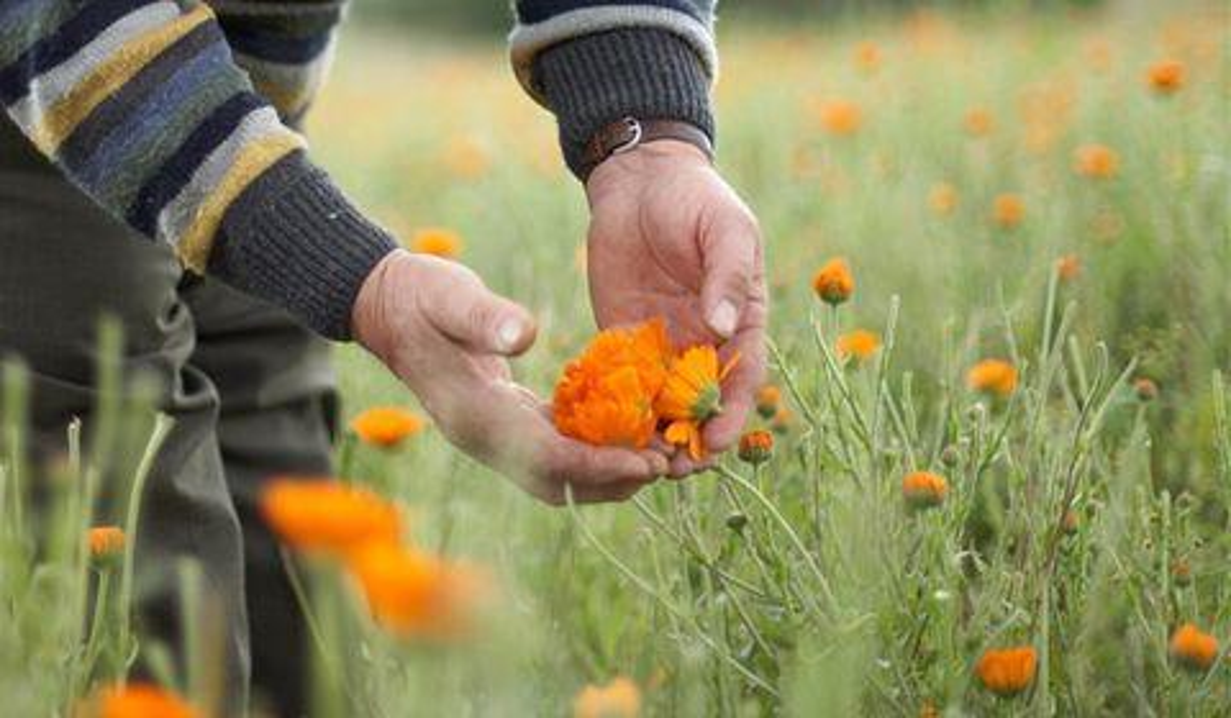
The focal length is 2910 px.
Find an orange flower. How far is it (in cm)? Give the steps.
Position in the image: (329, 516)
Edge pixels: (262, 503), (401, 529)
Span in pixels = √((401 - 262)² + (529 - 503)²) = 141 px
True span ≈ 5.2 cm
Distance from the camera = focal length · true span / span in pixels = 2910 · 5.2 / 141 = 107.3 cm
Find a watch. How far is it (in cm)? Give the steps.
Position in the image: (639, 137)
Edge pixels: (586, 147), (706, 134)
Span in pixels = √((706 - 586)² + (147 - 134)²) = 121 px
True span ≈ 6.9 cm
Distance from the camera = focal length · true span / span in pixels = 2910 · 6.9 / 121 = 165.9 cm
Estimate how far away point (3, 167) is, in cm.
172.1
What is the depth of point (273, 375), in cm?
201.7
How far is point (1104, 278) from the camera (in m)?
2.142
